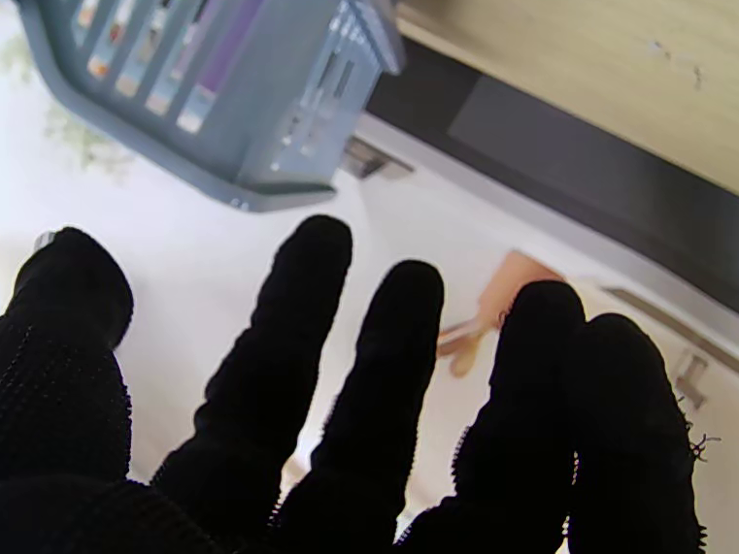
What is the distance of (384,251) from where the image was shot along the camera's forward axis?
0.670 m

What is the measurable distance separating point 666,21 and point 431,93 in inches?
14.82

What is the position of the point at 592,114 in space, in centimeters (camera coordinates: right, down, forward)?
(20.8, -15.4, 52.9)

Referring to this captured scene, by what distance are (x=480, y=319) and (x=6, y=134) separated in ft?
2.736

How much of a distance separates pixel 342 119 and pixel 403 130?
23.7cm

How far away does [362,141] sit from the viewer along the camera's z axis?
0.677 m

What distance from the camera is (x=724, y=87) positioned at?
33.4cm

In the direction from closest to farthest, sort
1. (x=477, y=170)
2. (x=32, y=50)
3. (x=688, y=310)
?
(x=32, y=50), (x=688, y=310), (x=477, y=170)

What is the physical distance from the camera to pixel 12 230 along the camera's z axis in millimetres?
858

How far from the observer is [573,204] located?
1.971 ft

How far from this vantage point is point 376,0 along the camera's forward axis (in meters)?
0.294

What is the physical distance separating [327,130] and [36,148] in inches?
27.62

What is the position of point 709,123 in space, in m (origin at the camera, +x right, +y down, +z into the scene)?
(0.236, -0.108, 0.403)

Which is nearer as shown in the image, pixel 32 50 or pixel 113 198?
pixel 32 50

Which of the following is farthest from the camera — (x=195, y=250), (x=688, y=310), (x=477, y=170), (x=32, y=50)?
(x=195, y=250)

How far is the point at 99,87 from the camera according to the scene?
0.266 meters

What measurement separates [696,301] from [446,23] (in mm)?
361

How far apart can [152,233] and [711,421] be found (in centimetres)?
73.7

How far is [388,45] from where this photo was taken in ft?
1.251

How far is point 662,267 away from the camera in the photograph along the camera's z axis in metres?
0.569

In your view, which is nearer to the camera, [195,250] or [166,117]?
[166,117]

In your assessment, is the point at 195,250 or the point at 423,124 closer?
the point at 423,124

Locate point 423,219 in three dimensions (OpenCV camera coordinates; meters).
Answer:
(0.063, -0.070, 0.657)
